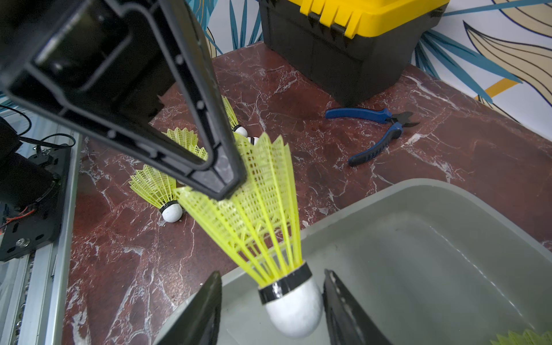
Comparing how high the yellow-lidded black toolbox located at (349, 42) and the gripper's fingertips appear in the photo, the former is higher.
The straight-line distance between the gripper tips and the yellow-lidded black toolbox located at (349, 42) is 31cm.
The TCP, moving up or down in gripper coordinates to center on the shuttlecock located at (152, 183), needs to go 5cm down.
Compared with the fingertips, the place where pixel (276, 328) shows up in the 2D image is lower.
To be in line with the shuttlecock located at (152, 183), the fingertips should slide 17cm to the left.
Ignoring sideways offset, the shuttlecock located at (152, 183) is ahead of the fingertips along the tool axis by 17cm.
